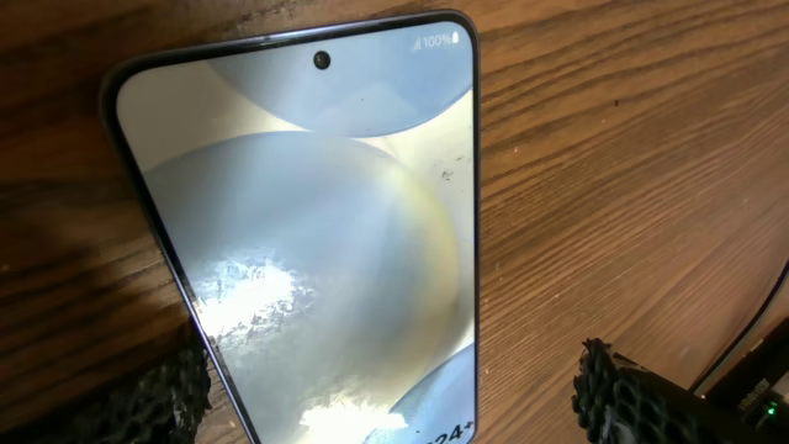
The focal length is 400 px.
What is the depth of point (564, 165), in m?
0.136
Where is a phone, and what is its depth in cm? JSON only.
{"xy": [294, 136], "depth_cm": 8.3}
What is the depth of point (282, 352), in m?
0.102
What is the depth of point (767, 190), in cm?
24.2
